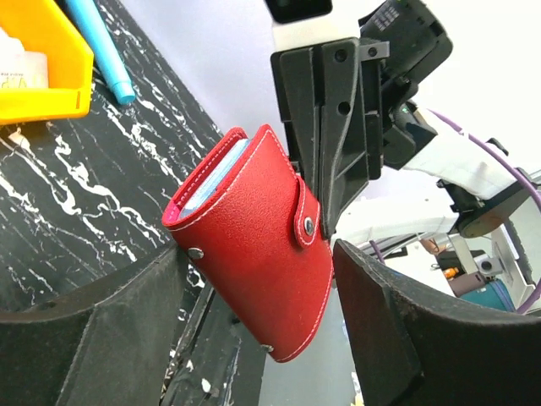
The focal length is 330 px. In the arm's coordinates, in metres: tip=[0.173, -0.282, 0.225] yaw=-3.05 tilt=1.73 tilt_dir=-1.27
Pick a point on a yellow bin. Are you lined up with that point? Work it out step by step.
Yellow bin: at (36, 21)
Going straight down, the gripper lands at: (260, 246)
Error right in the picture: about -0.188 m
Error up in the picture: about 0.267 m
Picture right, in the arm's axes = (cos(yaw), sin(yaw)) = (cos(-3.05), sin(-3.05)) = (-0.996, -0.091)
Picture up, in the arm's axes = (-sin(yaw), cos(yaw)) = (0.091, -0.996)
Move = error right * picture right + error up * picture up = -0.188 * (-0.996, -0.091) + 0.267 * (0.091, -0.996) = (0.212, -0.249) m
Target = tip + move = (0.173, -0.282) + (0.212, -0.249) = (0.385, -0.531) m
Distance to move = sqrt(0.212^2 + (-0.249)^2) = 0.327 m
Lined up (within 0.02 m)? 0.327 >= 0.02, so no
